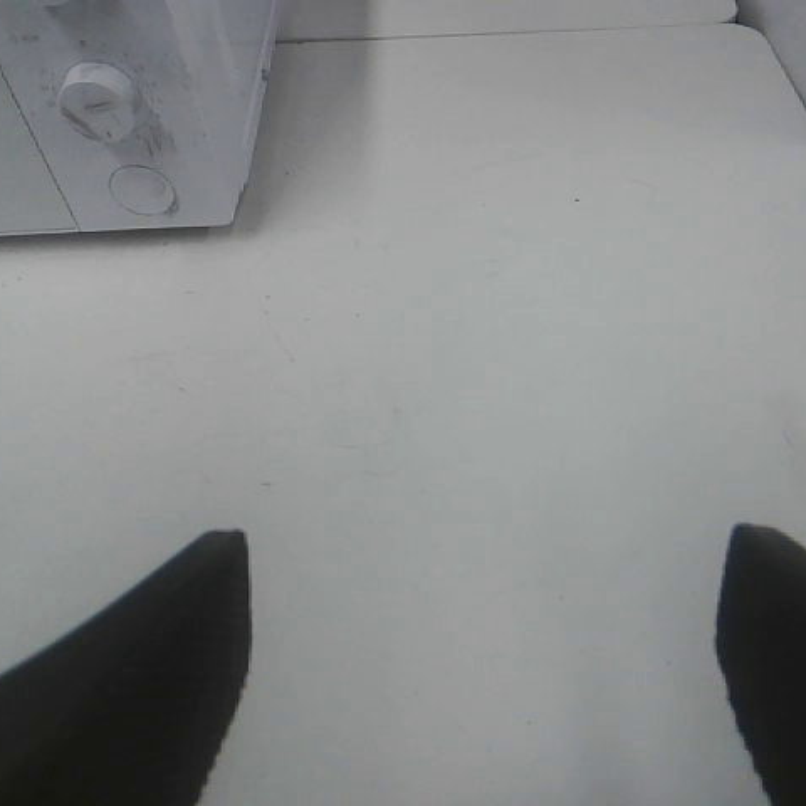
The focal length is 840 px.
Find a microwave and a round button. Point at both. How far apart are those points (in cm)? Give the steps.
Microwave: pixel (103, 113), depth ≈ 43.3 cm
Round button: pixel (140, 188), depth ≈ 49.0 cm
Gap in the image plane ≈ 2.7 cm
Depth gap = 49.0 - 43.3 = 5.7 cm
Straight-line distance = √(gap in the image plane² + depth gap²) = √(2.7² + 5.7²) = 6.3 cm
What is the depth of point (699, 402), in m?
0.444
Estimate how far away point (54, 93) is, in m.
0.441
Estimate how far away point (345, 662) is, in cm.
35.6
